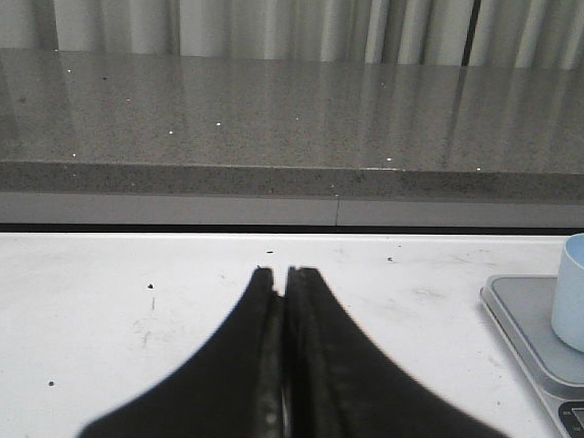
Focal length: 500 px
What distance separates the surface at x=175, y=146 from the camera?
~65.4 cm

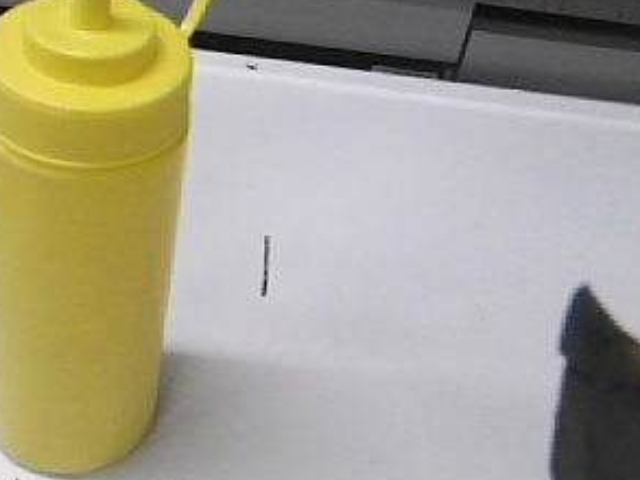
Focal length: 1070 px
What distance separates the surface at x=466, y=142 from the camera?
~57.3 cm

